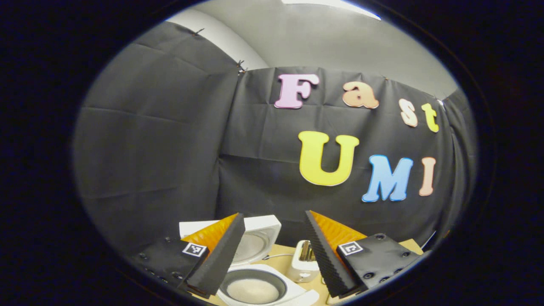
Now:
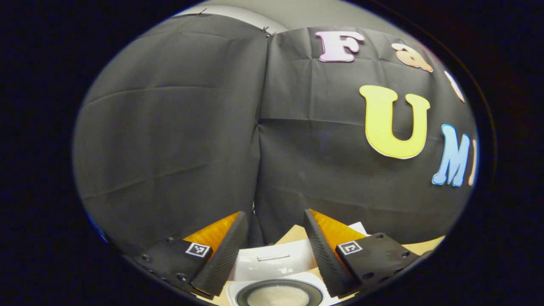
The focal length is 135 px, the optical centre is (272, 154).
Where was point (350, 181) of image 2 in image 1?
[289, 204]
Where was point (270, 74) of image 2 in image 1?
[233, 115]
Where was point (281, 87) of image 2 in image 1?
[240, 128]
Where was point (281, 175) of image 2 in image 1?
[235, 199]
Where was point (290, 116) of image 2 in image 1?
[244, 153]
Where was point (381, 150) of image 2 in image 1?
[312, 180]
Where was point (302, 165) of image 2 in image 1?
[252, 191]
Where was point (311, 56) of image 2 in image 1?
[268, 101]
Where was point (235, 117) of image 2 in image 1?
[202, 150]
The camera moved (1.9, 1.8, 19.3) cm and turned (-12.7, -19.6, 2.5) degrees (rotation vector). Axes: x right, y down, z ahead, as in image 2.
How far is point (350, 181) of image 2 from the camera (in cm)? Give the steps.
Match in image 1: (289, 204)
Lens distortion: too large to triangulate
Depth by eye ≈ 51.0 cm
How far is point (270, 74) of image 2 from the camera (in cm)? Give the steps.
Match in image 1: (233, 115)
Lens distortion: too large to triangulate
Depth by eye ≈ 65.4 cm
